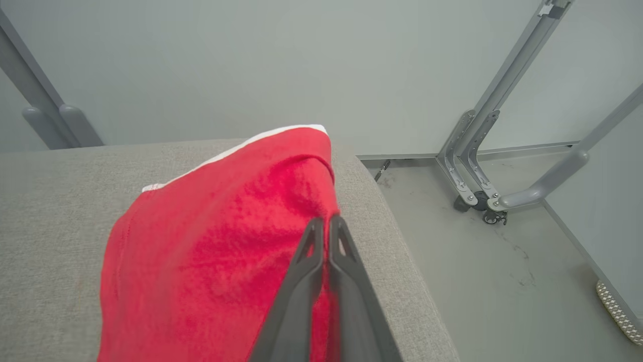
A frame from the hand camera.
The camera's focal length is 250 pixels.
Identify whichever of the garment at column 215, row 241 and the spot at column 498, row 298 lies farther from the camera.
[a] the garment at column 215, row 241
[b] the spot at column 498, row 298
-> [b] the spot at column 498, row 298
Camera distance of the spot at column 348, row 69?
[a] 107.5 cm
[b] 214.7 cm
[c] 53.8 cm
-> [c] 53.8 cm
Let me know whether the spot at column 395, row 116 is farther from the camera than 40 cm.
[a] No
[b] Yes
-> [b] Yes
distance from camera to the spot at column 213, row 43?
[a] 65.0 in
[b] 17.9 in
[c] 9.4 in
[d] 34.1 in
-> [b] 17.9 in
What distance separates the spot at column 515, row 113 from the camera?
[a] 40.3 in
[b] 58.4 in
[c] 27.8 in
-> [c] 27.8 in
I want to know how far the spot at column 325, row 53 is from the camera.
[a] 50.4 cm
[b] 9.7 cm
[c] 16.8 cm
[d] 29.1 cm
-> [a] 50.4 cm
